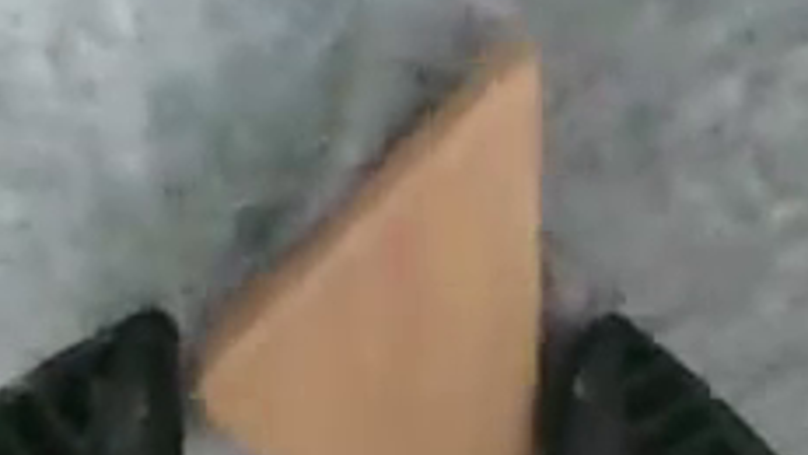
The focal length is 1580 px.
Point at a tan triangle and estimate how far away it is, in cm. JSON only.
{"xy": [369, 365], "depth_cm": 11.4}
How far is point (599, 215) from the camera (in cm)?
11.8
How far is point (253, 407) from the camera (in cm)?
11.4
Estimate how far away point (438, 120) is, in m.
0.113
